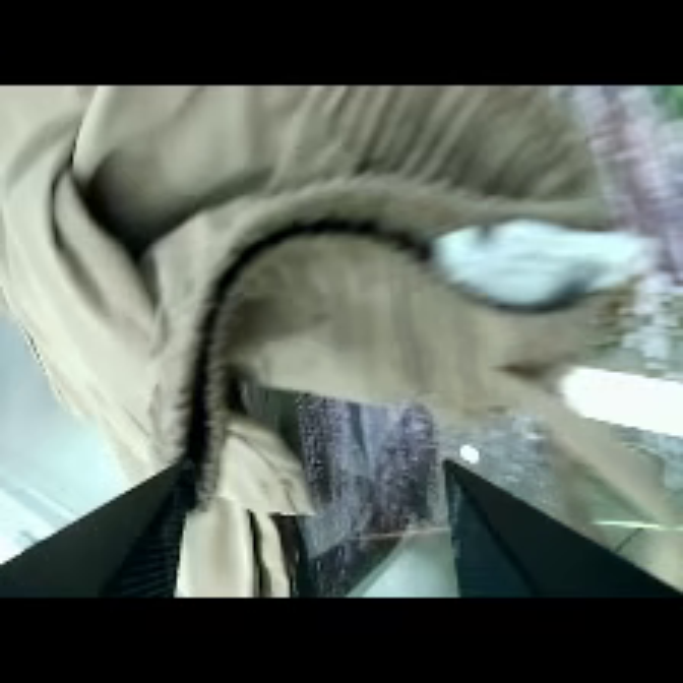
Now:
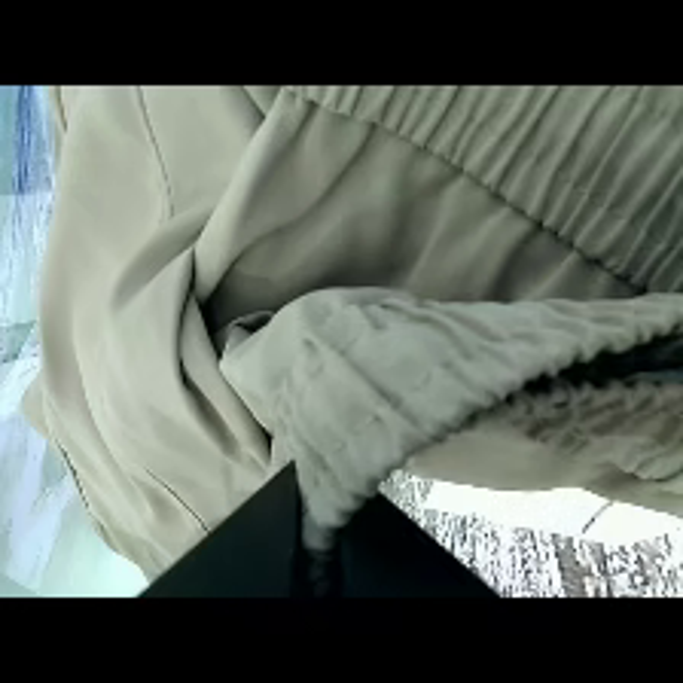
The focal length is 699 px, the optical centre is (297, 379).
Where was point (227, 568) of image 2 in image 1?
on the gripper
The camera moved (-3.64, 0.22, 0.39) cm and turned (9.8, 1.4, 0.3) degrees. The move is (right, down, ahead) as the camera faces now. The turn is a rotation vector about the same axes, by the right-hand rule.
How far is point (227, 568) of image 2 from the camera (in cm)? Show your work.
Same point in image 1: it moves with the camera, so can't triangulate
Depth by eye ≈ 11.0 cm
